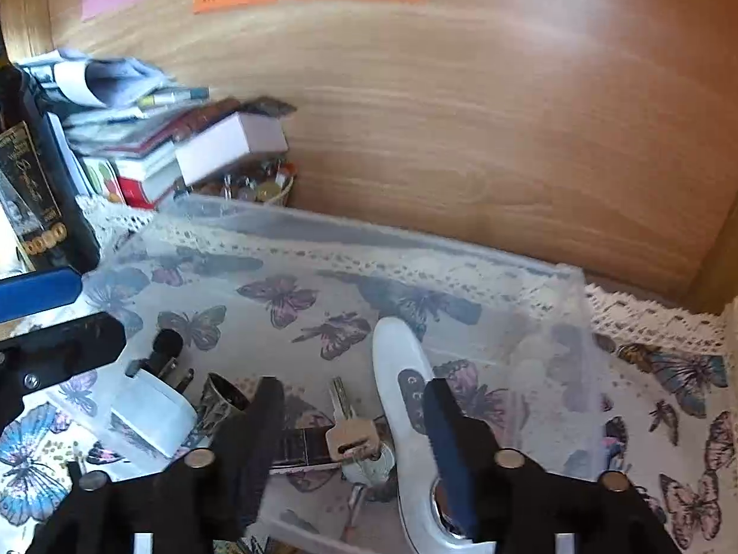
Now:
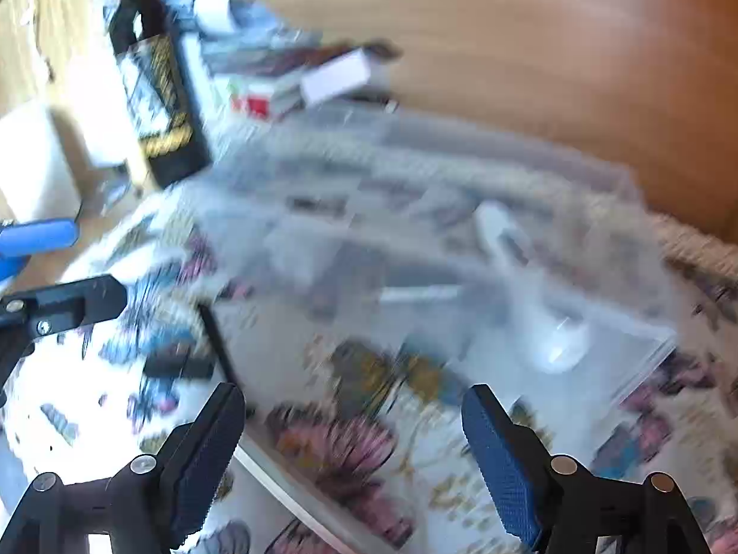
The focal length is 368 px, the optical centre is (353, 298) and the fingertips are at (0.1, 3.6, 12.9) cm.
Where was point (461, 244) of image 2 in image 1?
[358, 371]
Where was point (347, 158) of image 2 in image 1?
[229, 252]
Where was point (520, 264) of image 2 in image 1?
[415, 426]
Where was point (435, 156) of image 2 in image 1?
[333, 245]
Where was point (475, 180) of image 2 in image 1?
[381, 270]
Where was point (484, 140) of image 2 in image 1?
[390, 234]
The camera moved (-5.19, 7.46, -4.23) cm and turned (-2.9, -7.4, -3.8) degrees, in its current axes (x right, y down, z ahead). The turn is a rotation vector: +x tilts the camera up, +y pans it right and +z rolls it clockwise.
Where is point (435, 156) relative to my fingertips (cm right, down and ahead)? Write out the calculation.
Same point in image 1: (333, 245)
Lens distortion: too large to triangulate
Depth ≈ 31.0 cm
Right of the camera ≈ 7.5 cm
Down from the camera ≈ -12.8 cm
Offset = (right, down, depth) - fingertips = (7.5, -12.8, 31.0) - (0.1, 3.6, 12.9) = (7.4, -16.4, 18.1) cm
Between the fingers? no
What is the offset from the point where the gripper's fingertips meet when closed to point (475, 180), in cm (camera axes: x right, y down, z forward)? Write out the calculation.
Same point in image 1: (381, 270)
Lens distortion: too large to triangulate
Depth ≈ 31.0 cm
Right of the camera ≈ 11.1 cm
Down from the camera ≈ -10.7 cm
Offset = (right, down, depth) - fingertips = (11.1, -10.7, 31.0) - (0.1, 3.6, 12.9) = (11.0, -14.3, 18.1) cm
Between the fingers? no
